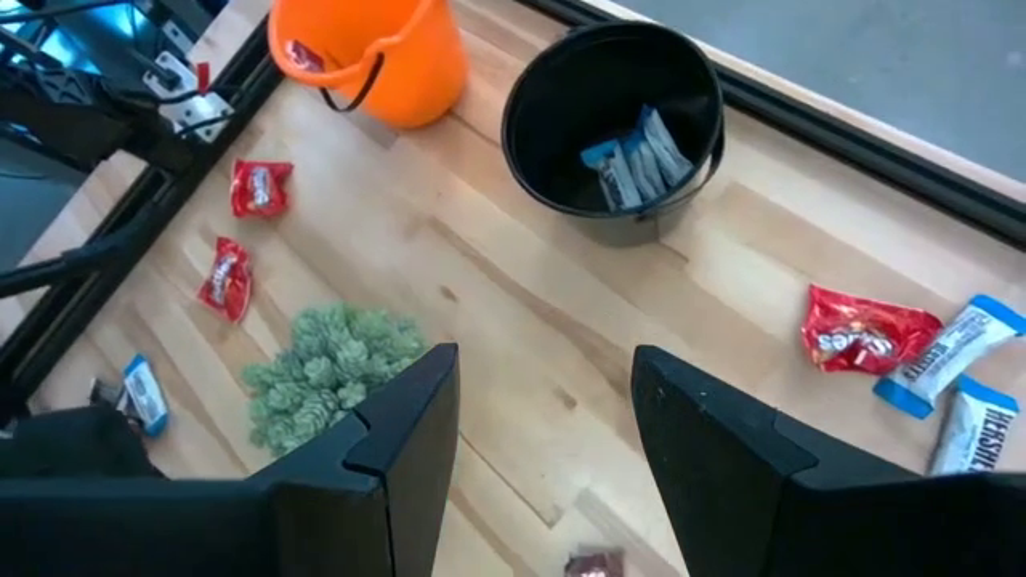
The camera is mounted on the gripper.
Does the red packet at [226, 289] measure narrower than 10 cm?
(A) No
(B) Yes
B
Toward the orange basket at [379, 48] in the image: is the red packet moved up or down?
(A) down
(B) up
B
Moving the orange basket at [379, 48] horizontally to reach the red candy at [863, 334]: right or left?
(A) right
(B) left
A
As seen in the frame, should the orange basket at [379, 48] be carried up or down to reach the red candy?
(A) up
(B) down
B
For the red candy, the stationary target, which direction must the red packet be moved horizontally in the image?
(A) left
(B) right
B
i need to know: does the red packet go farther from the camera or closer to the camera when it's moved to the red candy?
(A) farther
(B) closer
B
